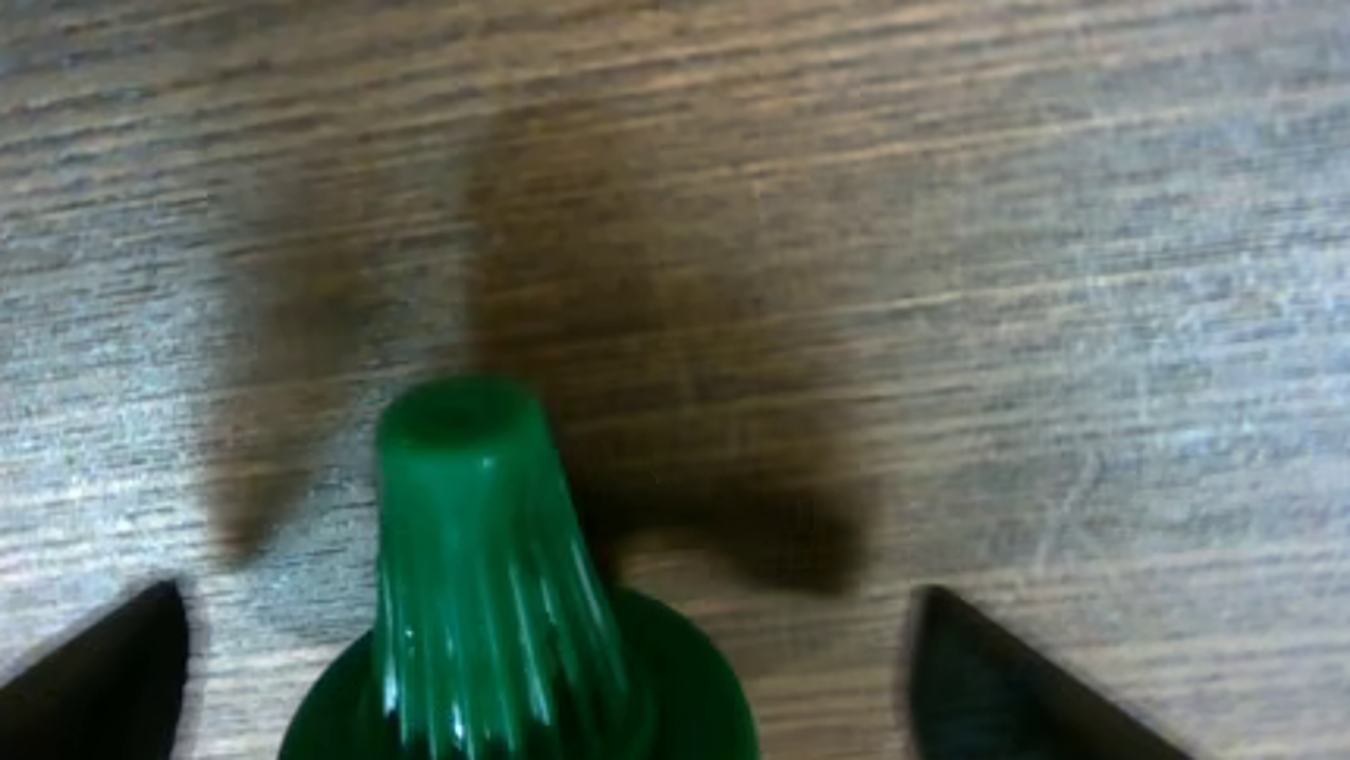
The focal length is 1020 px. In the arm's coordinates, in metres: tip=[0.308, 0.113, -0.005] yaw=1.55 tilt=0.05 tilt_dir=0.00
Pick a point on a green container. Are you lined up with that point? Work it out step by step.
Green container: pixel (535, 705)
Where the gripper would land: (547, 632)
Error right in the image ≈ 0.000 m
Error up in the image ≈ 0.007 m (measured in the arm's xy plane; from this camera angle, the point appears below the landing spot)
Image right, in the arm's axes = (cos(yaw), sin(yaw)) = (cos(1.55), sin(1.55)) = (0.021, 1.000)
Image up, in the arm's axes = (-sin(yaw), cos(yaw)) = (-1.000, 0.021)
Move = error right × image right + error up × image up = 0.000 × (0.021, 1.000) + 0.007 × (-1.000, 0.021) = (-0.007, 0.000) m
New position = tip + move = (0.308, 0.113) + (-0.007, 0.000) = (0.301, 0.113) m
Distance to move = √((-0.007)² + 0.000²) = 0.007 m
Lined up (within 0.02 m)? 0.007 < 0.02, so yes
